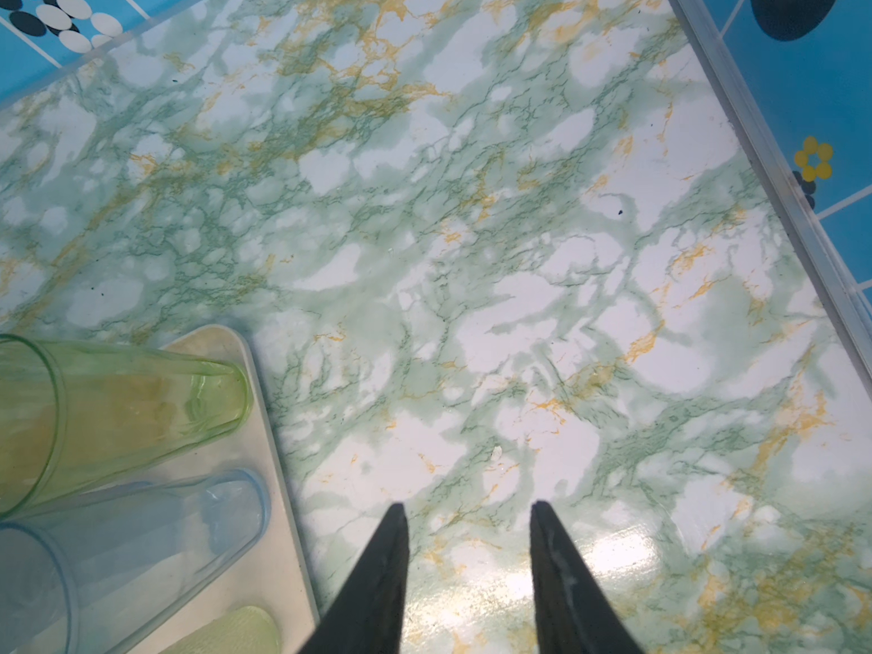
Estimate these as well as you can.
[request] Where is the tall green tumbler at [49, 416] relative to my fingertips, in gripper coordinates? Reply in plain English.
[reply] The TCP reaches the tall green tumbler at [49, 416] after a tool-frame translation of 18.9 centimetres left, 3.1 centimetres down and 7.0 centimetres forward.
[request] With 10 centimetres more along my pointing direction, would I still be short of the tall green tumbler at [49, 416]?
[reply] No
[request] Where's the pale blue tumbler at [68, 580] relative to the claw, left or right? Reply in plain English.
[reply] Measured against the claw, the pale blue tumbler at [68, 580] lies left.
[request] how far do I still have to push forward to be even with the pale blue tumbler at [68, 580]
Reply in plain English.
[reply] The along-axis distance from the fingertips to the pale blue tumbler at [68, 580] works out to 3.8 centimetres.
